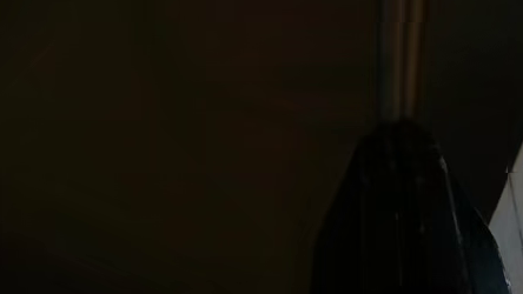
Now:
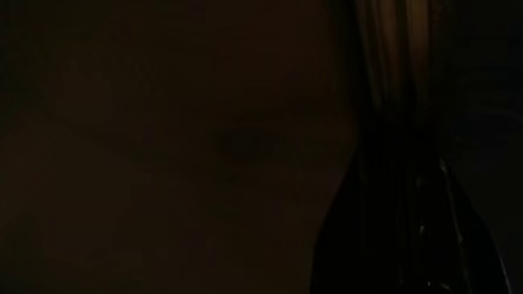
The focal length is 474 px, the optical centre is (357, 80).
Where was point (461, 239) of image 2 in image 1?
on the gripper
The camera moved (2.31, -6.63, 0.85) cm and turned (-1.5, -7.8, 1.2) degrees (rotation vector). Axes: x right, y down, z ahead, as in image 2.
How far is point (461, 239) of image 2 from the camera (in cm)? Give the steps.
In image 1: it moves with the camera, so can't triangulate
Estimated depth ~ 7.4 cm
